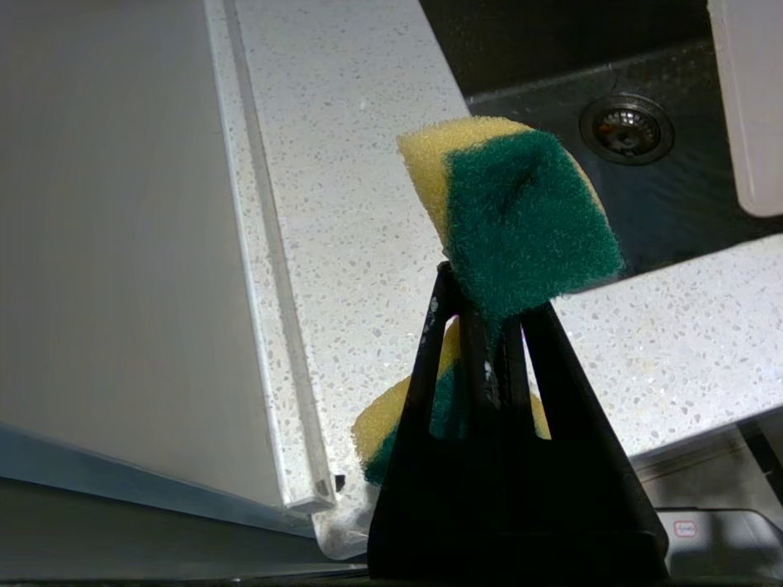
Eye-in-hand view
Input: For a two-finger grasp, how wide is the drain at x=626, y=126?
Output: about 118 mm
